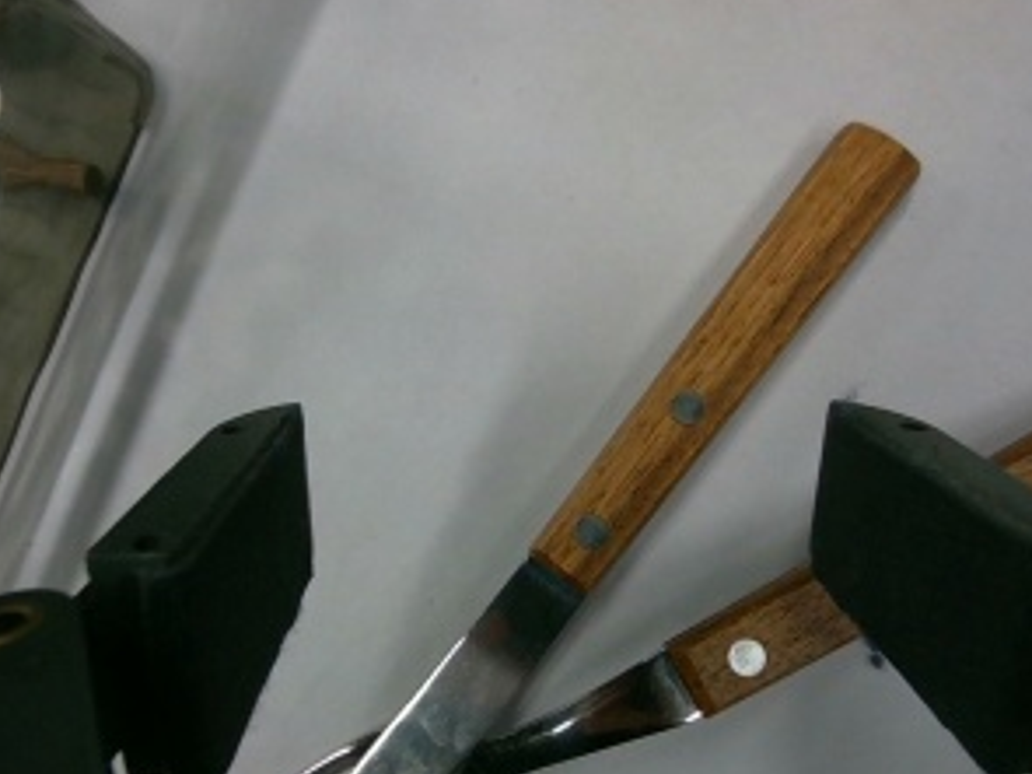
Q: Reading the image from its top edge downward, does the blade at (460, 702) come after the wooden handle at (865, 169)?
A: Yes.
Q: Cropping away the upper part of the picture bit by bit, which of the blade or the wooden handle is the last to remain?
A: The blade.
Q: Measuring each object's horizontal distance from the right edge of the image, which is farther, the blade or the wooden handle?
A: The blade.
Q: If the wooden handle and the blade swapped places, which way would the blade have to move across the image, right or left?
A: Right.
